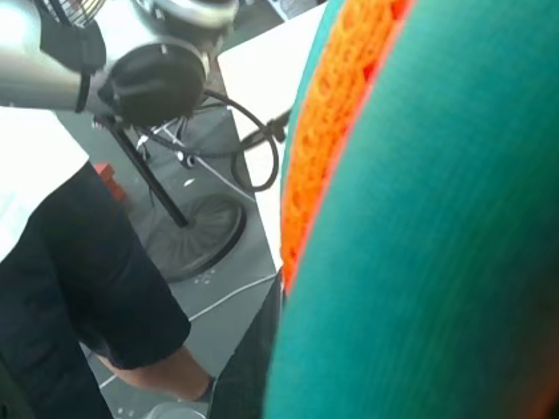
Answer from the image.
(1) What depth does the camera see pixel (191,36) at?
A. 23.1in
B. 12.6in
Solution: B. 12.6in
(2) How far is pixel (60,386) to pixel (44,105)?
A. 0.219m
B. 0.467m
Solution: B. 0.467m
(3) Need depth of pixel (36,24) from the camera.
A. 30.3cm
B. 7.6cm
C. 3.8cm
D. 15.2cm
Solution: A. 30.3cm
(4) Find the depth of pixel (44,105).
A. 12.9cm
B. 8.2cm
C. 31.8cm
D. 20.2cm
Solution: C. 31.8cm
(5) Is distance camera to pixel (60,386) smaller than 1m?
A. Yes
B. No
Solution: A. Yes
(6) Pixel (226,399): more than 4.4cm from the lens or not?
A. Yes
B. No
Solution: A. Yes
